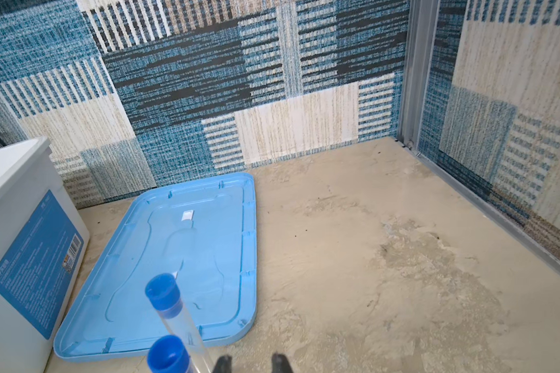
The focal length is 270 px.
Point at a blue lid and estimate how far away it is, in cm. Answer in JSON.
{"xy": [169, 355], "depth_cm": 11.7}
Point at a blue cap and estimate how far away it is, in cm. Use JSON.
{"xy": [163, 293], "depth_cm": 14.3}
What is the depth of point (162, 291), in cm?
14.4
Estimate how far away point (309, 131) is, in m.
0.588
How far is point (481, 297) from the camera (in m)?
0.274
